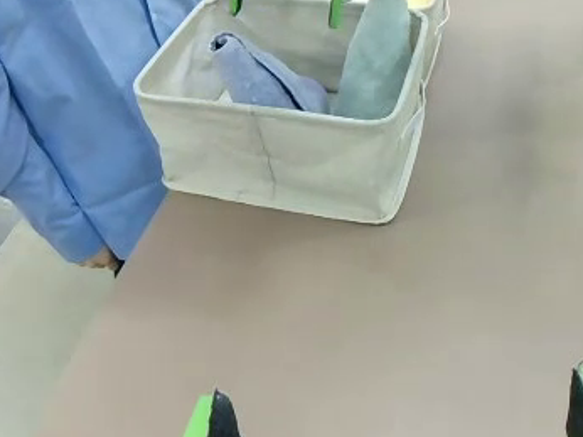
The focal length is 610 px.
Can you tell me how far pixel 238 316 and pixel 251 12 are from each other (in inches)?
15.20

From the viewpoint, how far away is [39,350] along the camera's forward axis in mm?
1591

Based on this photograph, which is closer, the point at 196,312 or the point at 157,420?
the point at 157,420

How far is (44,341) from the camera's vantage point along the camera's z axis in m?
1.61

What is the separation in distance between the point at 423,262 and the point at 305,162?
0.512 ft

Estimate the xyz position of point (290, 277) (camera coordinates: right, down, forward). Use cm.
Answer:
(-0.1, 5.9, 61.1)

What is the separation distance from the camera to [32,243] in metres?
1.86

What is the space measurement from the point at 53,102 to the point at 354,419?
541mm

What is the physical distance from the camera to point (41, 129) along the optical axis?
2.553 ft

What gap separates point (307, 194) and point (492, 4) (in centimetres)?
54.1

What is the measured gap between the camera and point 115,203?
2.871 feet

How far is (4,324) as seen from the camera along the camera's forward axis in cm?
166.1

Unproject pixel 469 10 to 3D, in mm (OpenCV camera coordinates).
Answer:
(283, -336, 919)

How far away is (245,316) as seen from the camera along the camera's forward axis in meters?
0.59

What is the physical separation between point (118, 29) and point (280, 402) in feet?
1.67

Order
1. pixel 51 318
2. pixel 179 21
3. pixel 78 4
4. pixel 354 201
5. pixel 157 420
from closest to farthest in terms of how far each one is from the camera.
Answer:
1. pixel 157 420
2. pixel 354 201
3. pixel 78 4
4. pixel 179 21
5. pixel 51 318

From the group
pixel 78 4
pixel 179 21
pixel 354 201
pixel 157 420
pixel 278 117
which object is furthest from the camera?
pixel 179 21

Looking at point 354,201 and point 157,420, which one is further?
point 354,201

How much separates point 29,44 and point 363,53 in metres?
0.40

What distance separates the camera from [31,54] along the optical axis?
68.8 centimetres

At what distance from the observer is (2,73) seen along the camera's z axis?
688mm

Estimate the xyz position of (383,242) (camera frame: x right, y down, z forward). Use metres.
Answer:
(0.095, 0.025, 0.630)

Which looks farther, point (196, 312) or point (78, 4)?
point (78, 4)
